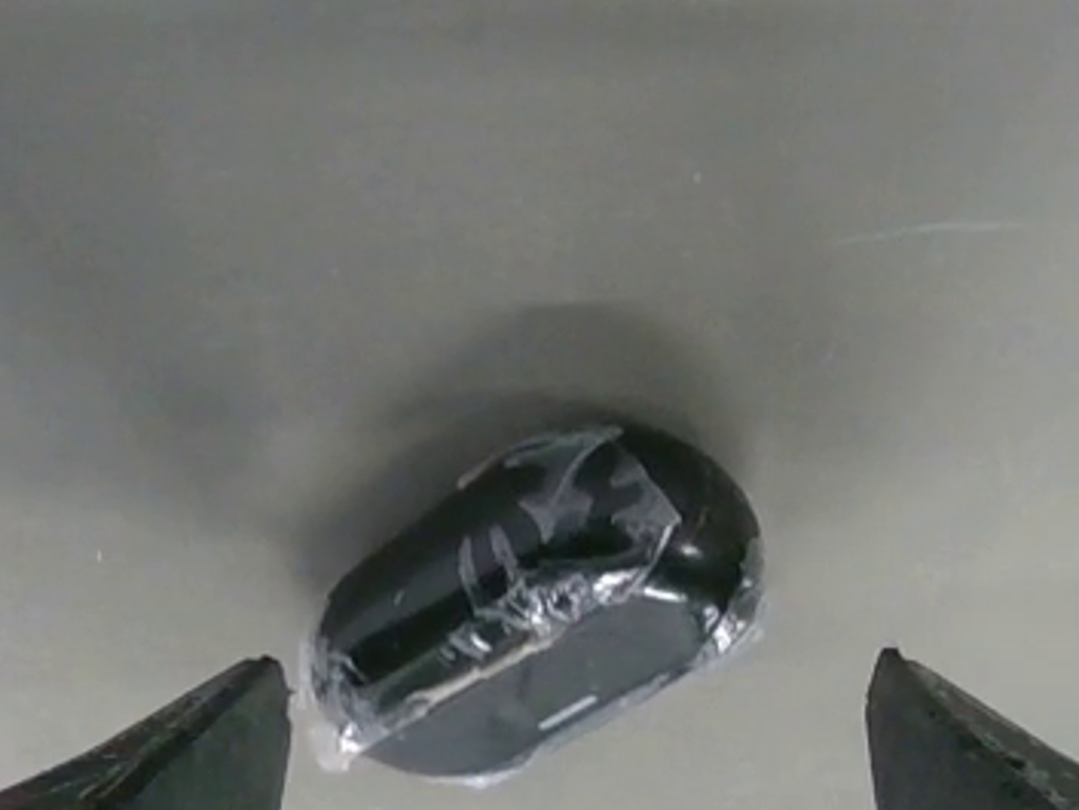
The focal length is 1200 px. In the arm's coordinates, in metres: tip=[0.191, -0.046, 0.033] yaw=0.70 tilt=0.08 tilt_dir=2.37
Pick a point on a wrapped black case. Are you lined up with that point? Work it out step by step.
Wrapped black case: at (533, 594)
Spot straight below the gripper: (578, 676)
Gap right in the image ≈ -0.006 m
Gap up in the image ≈ 0.014 m
Image right, in the arm's axes = (cos(yaw), sin(yaw)) = (cos(0.70), sin(0.70)) = (0.765, 0.644)
Image up, in the arm's axes = (-sin(yaw), cos(yaw)) = (-0.644, 0.765)
Move = gap right * image right + gap up * image up = -0.006 * (0.765, 0.644) + 0.014 * (-0.644, 0.765) = (-0.014, 0.007) m
New position = tip + move = (0.191, -0.046) + (-0.014, 0.007) = (0.177, -0.039) m
Length of the move = sqrt((-0.014)^2 + 0.007^2) = 0.016 m
Lined up (within 0.02 m)? 0.016 < 0.02, so yes
